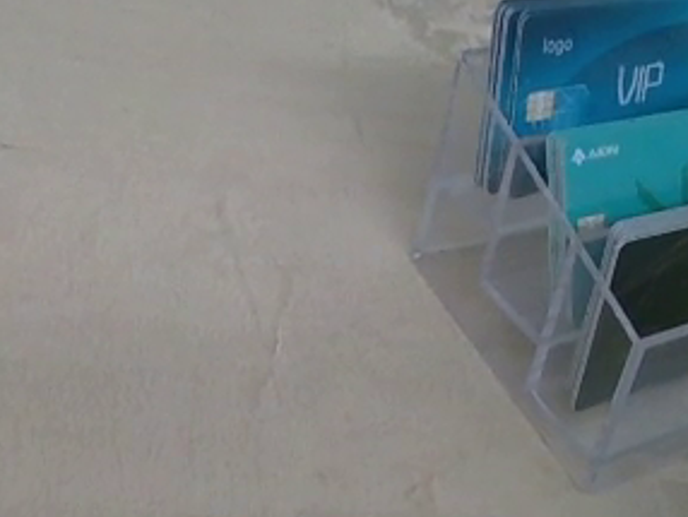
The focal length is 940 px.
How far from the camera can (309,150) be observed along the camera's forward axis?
34.5 centimetres

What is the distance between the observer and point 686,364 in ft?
0.979

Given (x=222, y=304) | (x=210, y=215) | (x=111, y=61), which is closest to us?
(x=222, y=304)

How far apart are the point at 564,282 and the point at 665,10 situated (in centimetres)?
10.4

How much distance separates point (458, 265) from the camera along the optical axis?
0.323 meters

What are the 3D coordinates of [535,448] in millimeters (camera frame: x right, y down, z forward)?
(55, 56, 281)

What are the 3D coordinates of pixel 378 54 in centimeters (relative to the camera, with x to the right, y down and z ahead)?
(1.2, -8.2, 40.2)

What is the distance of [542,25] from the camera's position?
293 millimetres

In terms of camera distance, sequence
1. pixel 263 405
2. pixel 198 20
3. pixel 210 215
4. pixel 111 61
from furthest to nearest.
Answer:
pixel 198 20 → pixel 111 61 → pixel 210 215 → pixel 263 405

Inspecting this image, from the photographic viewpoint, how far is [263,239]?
0.305 metres

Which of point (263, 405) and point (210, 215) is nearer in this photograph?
point (263, 405)

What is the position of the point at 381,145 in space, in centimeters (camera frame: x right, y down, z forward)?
(1.2, -4.1, 36.0)

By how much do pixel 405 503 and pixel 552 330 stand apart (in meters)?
0.070

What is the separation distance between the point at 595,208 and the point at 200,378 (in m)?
0.125

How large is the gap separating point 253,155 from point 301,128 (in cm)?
2.7

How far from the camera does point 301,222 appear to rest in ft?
1.039

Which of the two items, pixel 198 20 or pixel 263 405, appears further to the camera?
pixel 198 20

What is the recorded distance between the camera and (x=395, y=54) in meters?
0.407

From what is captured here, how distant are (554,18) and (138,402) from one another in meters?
0.165

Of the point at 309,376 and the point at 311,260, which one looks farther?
the point at 311,260

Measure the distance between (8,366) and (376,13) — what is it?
24.9 centimetres

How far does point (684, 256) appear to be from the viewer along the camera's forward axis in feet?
0.929

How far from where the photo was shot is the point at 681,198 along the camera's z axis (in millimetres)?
312
